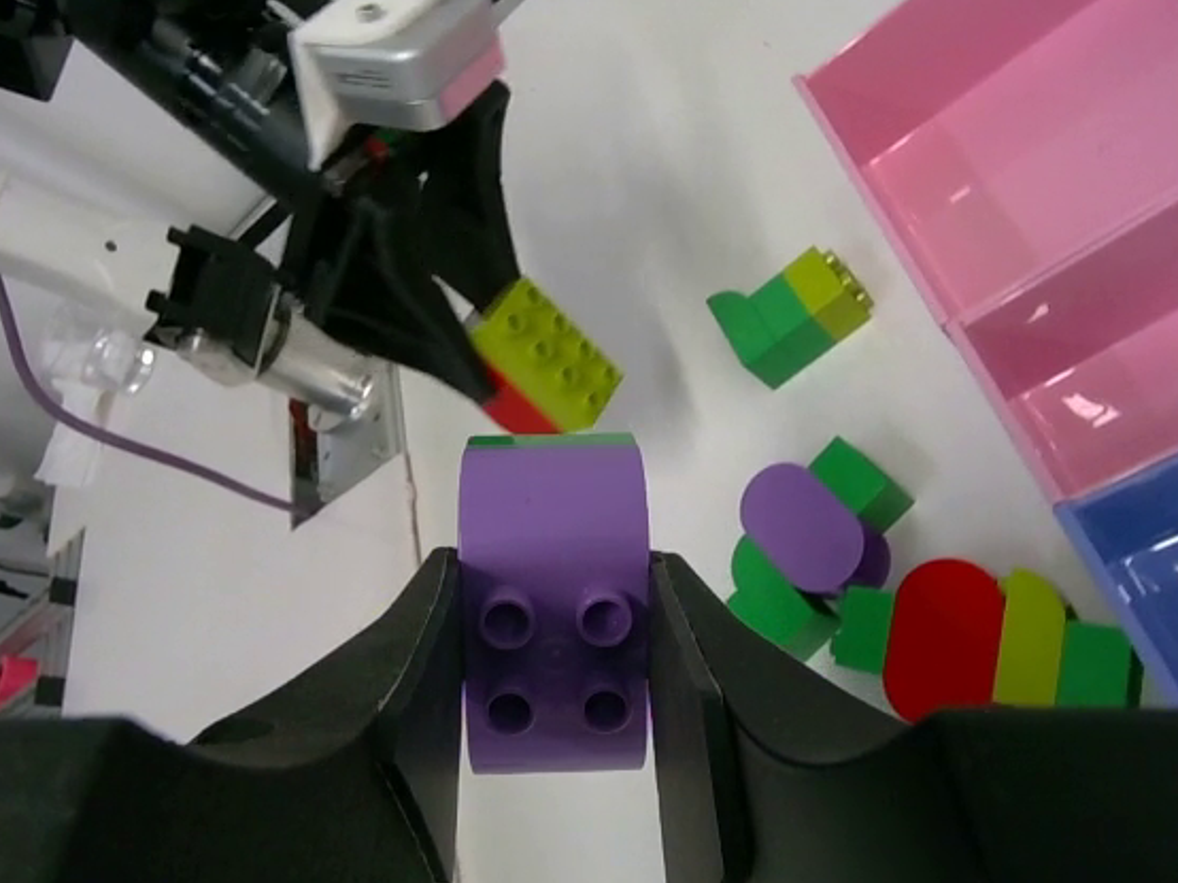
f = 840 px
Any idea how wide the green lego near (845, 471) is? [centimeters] 2.0 centimeters, roughly.
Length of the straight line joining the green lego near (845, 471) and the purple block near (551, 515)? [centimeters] roughly 23.4 centimeters
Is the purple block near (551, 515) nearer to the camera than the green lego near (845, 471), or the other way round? The nearer one is the purple block.
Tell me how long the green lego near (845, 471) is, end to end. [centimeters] Maybe 4.1 centimeters.
